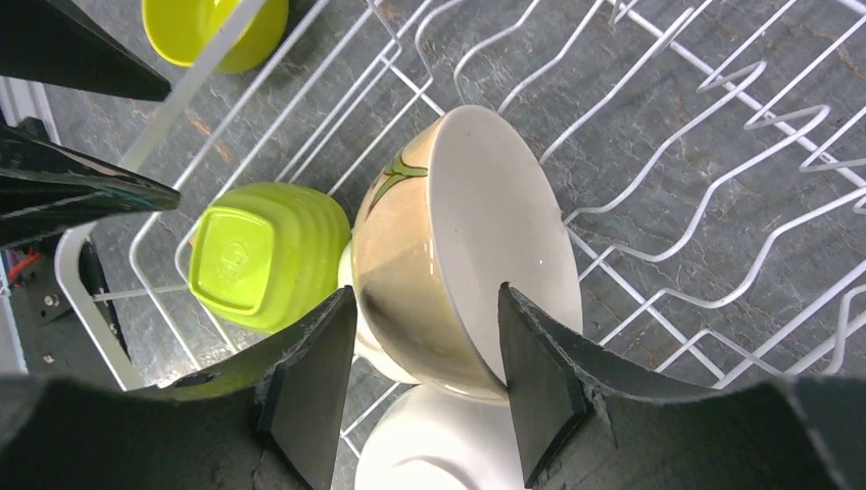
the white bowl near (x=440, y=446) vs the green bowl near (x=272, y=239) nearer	The white bowl.
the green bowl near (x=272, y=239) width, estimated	0.088 m.
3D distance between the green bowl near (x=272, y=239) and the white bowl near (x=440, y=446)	0.142 m.
